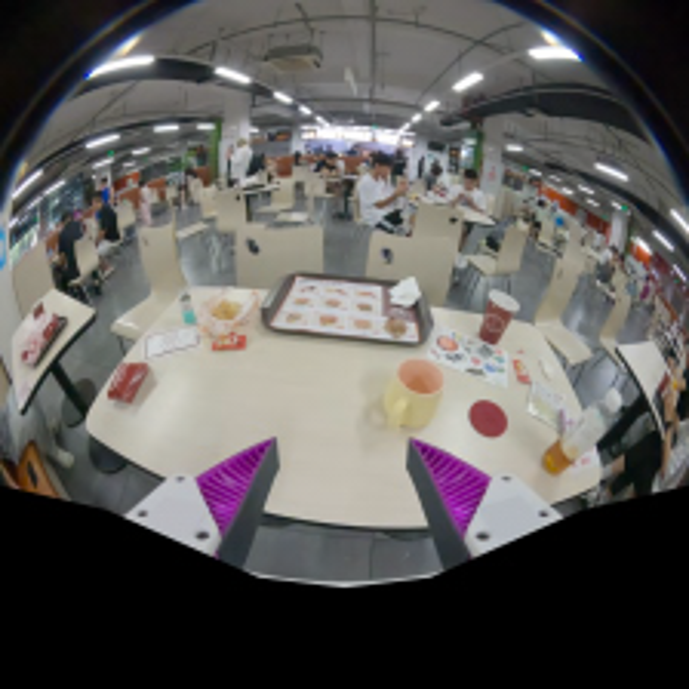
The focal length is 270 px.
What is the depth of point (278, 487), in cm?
35.2
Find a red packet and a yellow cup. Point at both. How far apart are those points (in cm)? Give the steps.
Red packet: at (127, 379), depth ≈ 42.4 cm
Yellow cup: at (413, 398), depth ≈ 40.2 cm
Difference across the image ≈ 56.8 cm
Depth difference = 42.4 − 40.2 = 2.2 cm
Total distance = √(difference across the image² + depth difference²) = √(56.8² + 2.2²) = 56.8 cm
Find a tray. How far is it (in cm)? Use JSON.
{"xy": [419, 315], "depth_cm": 69.1}
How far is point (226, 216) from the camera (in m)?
2.038
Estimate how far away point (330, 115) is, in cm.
531.7
